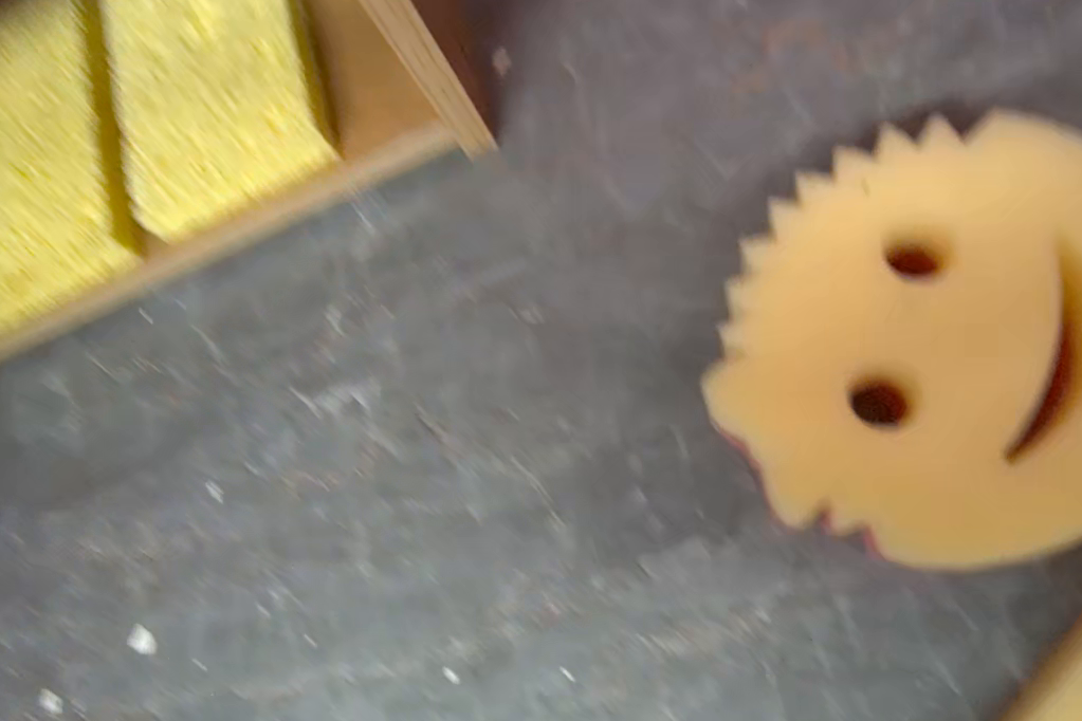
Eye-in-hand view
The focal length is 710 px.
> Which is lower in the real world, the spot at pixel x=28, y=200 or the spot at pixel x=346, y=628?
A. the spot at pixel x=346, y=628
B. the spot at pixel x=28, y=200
A
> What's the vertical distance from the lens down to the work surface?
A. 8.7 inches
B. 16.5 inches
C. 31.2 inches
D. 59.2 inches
A
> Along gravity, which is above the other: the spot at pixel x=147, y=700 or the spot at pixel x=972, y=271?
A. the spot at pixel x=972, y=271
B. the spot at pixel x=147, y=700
A
